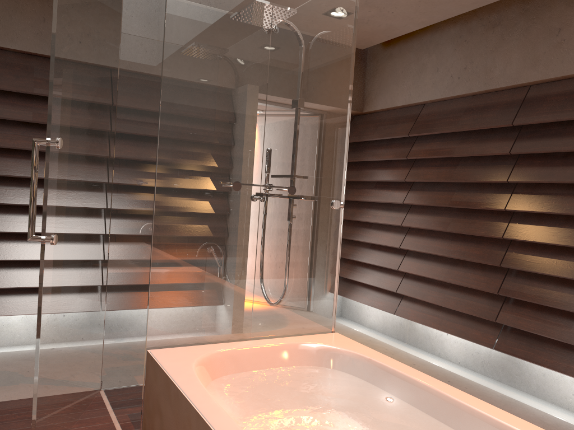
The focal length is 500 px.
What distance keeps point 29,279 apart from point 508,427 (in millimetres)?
3146

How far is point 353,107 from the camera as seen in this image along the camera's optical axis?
4.77m

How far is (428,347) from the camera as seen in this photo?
13.5ft

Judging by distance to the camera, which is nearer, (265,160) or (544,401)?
(265,160)

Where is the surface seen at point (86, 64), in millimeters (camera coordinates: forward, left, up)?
(2148, 866, 653)

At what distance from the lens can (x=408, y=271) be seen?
4.09 m

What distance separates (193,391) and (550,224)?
8.32 ft

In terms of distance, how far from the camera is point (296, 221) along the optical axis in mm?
2237

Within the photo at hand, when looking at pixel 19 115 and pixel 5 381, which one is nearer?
pixel 5 381

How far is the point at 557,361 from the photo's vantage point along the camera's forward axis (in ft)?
9.84

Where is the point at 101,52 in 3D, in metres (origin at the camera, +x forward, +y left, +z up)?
(2.35, 0.87, 0.77)

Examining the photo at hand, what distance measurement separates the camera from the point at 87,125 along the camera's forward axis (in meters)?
2.22

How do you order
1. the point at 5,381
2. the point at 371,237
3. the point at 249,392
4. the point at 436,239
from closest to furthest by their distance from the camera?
the point at 249,392, the point at 5,381, the point at 436,239, the point at 371,237

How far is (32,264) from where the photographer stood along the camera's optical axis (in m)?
3.50

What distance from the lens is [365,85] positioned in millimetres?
4809

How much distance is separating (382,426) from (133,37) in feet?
7.48

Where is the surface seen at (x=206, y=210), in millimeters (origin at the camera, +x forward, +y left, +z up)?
(2024, 330, 19)

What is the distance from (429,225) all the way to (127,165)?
2.36 metres

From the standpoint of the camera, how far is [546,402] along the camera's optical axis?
3.19m

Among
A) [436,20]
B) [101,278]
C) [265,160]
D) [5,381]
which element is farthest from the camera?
[436,20]

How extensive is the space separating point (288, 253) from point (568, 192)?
1914mm

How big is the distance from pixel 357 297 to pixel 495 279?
1521 millimetres
